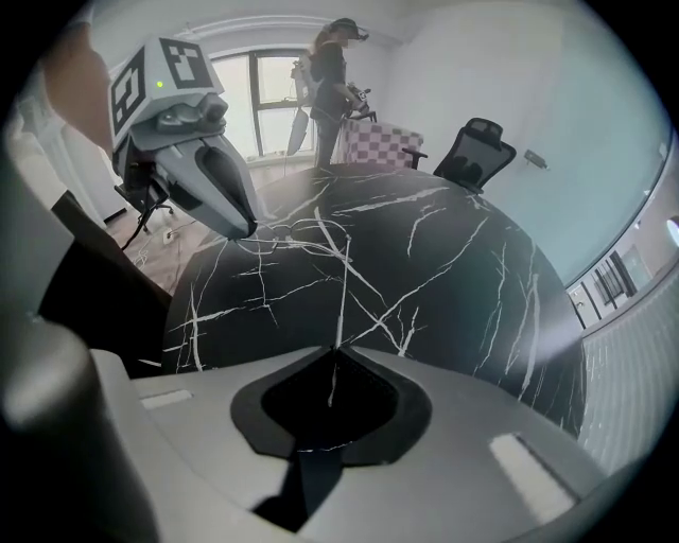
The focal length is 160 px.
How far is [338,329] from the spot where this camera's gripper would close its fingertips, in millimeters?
33

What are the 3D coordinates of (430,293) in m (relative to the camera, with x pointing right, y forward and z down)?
(0.106, 0.170, 0.031)

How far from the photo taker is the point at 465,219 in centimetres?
28.9

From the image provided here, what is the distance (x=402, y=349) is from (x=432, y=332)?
0.039 metres

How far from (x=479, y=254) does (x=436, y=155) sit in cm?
194.3

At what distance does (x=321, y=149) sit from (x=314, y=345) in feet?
5.185

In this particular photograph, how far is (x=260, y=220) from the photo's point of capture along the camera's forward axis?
0.231 meters

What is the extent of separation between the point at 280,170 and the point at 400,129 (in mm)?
1948

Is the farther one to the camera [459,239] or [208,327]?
[459,239]

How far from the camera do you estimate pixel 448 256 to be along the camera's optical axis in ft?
0.691

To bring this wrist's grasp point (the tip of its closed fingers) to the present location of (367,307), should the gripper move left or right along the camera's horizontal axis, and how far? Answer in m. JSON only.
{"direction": "right", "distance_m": 0.035}

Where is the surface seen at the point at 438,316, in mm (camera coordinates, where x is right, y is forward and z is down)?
(108, 152, 55)

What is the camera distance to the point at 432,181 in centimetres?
40.3

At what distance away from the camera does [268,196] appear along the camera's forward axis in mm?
276

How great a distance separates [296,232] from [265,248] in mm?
48

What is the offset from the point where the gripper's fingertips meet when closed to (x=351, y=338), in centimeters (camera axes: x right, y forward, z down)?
(1.8, 2.9, 1.2)

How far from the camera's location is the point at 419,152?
108.7cm

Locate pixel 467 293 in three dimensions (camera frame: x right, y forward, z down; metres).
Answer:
(0.166, 0.172, 0.035)

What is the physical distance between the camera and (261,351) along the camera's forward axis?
0.120 meters

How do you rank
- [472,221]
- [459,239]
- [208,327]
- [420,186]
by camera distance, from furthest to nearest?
[420,186]
[472,221]
[459,239]
[208,327]

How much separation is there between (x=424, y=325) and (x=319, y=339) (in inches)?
4.18

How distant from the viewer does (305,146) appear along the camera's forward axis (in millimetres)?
2358

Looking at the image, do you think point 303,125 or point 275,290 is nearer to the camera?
point 275,290

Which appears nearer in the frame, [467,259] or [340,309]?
[340,309]

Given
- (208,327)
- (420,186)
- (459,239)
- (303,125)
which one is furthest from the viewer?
(303,125)

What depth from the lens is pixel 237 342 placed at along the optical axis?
122mm

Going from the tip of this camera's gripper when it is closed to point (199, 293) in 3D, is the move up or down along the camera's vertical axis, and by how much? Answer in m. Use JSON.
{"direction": "up", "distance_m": 0.022}
